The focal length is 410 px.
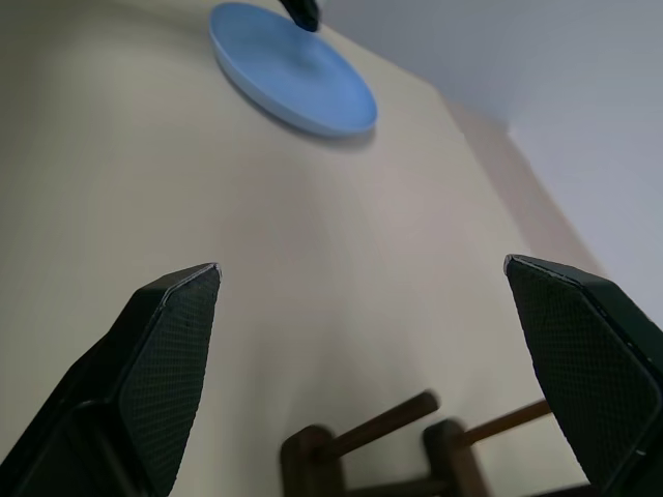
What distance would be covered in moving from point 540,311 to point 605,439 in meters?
0.026

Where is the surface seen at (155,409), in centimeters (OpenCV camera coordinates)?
(-2.8, 2.7, 6.7)

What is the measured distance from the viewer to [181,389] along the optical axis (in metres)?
0.078

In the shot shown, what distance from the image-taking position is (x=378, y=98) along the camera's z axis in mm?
543

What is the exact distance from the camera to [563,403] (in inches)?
3.11

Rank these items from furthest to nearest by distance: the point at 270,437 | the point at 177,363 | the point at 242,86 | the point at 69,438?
the point at 242,86
the point at 270,437
the point at 177,363
the point at 69,438

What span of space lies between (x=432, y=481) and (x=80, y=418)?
223mm

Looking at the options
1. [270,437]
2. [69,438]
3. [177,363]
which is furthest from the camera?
[270,437]

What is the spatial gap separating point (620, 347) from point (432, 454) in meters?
0.206

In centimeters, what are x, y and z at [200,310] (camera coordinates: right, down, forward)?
(-2.7, 1.3, 8.9)

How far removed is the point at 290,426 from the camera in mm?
210

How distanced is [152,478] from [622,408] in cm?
7.5

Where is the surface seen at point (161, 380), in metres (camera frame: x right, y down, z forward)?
(-0.028, 0.022, 0.068)

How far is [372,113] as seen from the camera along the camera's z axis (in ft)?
1.480

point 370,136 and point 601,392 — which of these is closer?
point 601,392

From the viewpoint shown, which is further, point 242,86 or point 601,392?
point 242,86

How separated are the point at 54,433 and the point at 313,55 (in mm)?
486

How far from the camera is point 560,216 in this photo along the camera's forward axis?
65.6cm

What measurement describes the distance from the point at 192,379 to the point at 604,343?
0.075 metres

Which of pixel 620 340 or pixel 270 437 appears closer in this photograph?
pixel 620 340

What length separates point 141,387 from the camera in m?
0.062

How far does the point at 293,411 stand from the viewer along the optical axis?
0.705ft

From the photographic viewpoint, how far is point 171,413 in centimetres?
7.3
